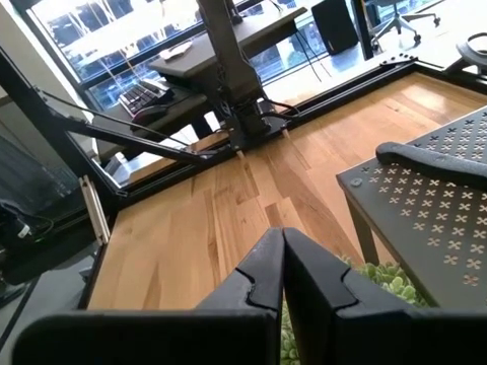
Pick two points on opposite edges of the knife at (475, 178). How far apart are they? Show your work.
Real size ≈ 1.7 cm
Endpoints: (473, 188), (480, 163)
Apparent size = √((480 - 473)² + (188 - 163)²) = 26 px
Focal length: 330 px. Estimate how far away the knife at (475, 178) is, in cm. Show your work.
Depth = focal length × real size / apparent size = 330 × 1.7 / 26 = 21.6 cm
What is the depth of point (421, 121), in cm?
54.8
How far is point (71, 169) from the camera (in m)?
0.671
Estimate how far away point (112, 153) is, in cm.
90.9
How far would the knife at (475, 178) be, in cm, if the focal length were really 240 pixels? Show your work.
Depth = focal length × real size / apparent size = 240 × 1.7 / 26 = 15.7 cm
